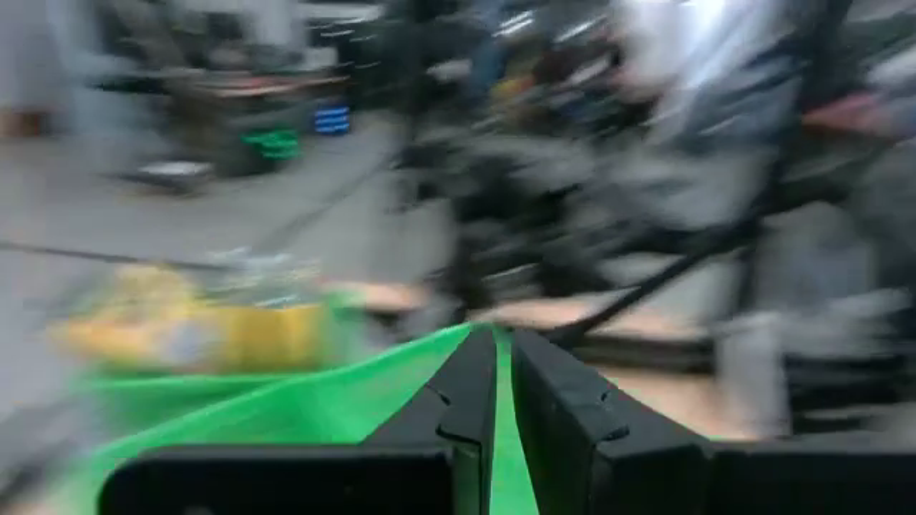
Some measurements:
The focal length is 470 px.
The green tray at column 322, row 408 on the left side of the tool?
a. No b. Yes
b
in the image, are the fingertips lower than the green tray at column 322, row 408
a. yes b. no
b
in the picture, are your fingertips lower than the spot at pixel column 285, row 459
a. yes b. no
b
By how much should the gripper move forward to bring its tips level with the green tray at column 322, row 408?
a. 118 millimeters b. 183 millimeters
a
